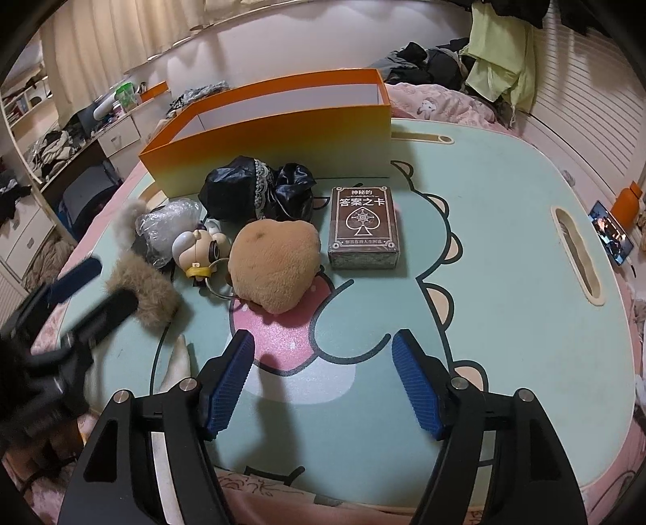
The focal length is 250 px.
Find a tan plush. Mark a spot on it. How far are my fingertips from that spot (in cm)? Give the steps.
Where the fingertips would meet: at (324, 340), depth ≈ 12.9 cm
Tan plush: at (274, 259), depth ≈ 12.3 cm
Forward = object depth - fingertip depth = 12.3 - 12.9 = -0.6 cm
Right of the fingertips ≈ -2.5 cm
Down from the fingertips ≈ -4.3 cm
Distance = sqrt(forward^2 + right^2 + down^2) = sqrt((-0.6)^2 + (-2.5)^2 + (-4.3)^2) = 5.0 cm
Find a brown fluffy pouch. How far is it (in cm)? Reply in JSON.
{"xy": [158, 298], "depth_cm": 12.8}
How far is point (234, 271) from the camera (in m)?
0.131
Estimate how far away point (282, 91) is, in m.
0.229
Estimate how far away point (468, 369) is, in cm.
10.5
